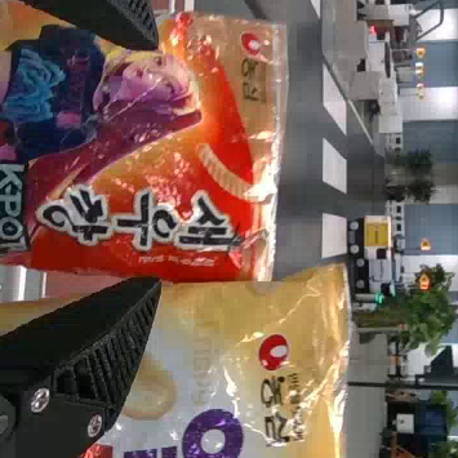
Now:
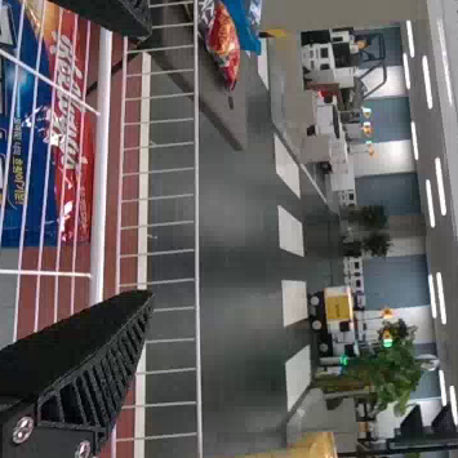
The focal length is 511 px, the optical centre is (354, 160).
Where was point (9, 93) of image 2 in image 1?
out of view
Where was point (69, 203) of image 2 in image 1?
out of view
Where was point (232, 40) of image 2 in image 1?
out of view
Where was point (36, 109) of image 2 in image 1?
out of view
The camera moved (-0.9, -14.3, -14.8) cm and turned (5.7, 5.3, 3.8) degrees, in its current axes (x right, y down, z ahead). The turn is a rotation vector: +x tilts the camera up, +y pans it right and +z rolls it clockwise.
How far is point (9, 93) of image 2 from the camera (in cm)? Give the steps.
Match in image 1: out of view, so can't triangulate
Estimated depth ≈ 42.6 cm
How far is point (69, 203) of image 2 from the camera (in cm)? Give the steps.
Match in image 1: out of view, so can't triangulate
Estimated depth ≈ 47.0 cm
